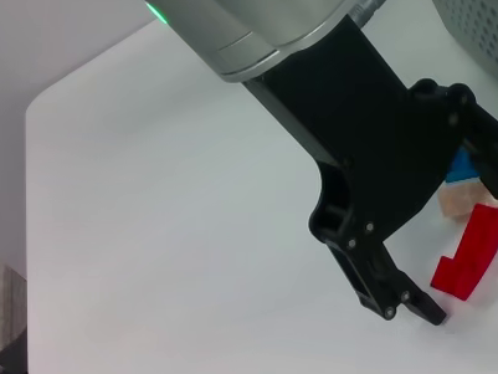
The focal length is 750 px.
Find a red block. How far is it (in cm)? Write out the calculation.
Pixel: (458, 275)
Edge pixels: (446, 292), (496, 209)
Apparent size = sqrt((496 - 446)**2 + (292 - 209)**2) = 97 px
Actual size ~ 4.7 cm
Depth = focal length * actual size / apparent size = 750 * 4.7 / 97 = 36.3 cm
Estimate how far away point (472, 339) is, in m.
0.333
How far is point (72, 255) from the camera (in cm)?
51.3
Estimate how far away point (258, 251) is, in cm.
43.5
